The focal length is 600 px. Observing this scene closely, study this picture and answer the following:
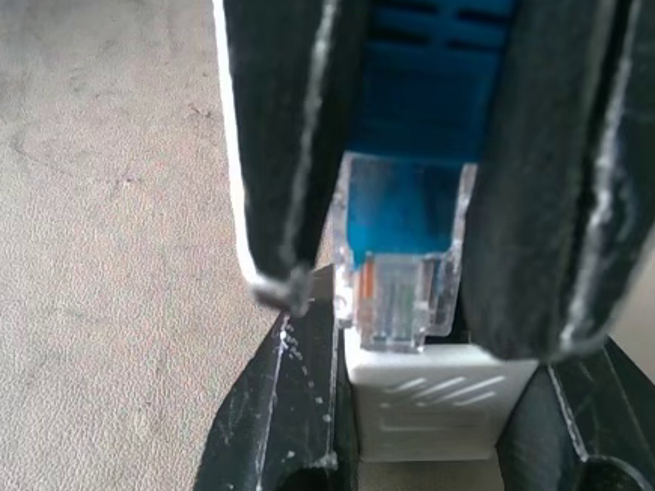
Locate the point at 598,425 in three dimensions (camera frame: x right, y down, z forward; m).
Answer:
(0.029, 0.019, 0.061)

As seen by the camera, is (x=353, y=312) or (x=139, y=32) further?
(x=139, y=32)

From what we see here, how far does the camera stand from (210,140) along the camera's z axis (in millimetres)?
122

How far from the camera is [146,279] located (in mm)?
102

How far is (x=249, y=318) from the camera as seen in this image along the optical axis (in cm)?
9.8

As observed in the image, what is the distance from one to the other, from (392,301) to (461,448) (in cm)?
3.4

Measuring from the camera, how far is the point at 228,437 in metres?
0.068

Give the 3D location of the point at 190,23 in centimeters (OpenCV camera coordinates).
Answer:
(-3.2, -5.3, 14.3)

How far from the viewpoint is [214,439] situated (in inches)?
2.74

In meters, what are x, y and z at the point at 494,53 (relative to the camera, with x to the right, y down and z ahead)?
(0.014, -0.016, 0.050)

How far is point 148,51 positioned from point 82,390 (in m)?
0.079

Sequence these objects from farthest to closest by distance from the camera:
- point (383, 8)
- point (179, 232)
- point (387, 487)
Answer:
point (179, 232), point (387, 487), point (383, 8)

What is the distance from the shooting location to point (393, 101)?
0.173ft

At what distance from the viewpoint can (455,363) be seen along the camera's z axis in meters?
0.067

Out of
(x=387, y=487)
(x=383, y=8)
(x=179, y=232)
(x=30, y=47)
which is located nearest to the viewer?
(x=383, y=8)

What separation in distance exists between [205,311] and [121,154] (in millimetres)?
40

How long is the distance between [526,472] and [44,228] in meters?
0.088

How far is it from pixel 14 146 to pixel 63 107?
13 millimetres

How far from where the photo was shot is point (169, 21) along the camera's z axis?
0.142 meters

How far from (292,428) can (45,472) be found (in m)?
0.042

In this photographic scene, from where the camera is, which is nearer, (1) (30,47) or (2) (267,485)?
(2) (267,485)

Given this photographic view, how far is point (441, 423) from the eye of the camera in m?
0.080

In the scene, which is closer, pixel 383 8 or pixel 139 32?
pixel 383 8
